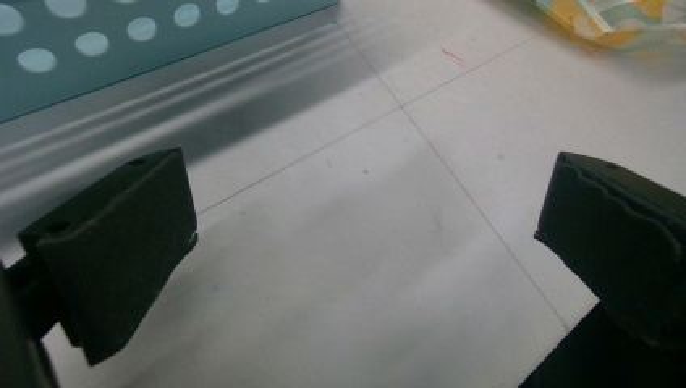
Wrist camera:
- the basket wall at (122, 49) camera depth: 4.5 inches.
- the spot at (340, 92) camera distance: 5.8 inches.
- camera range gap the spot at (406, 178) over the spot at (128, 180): 2.8 inches.
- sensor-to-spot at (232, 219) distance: 4.7 inches.
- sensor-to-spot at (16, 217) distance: 4.2 inches.
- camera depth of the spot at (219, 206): 4.8 inches.
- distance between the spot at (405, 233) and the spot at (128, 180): 3.6 inches.
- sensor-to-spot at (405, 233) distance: 5.2 inches.
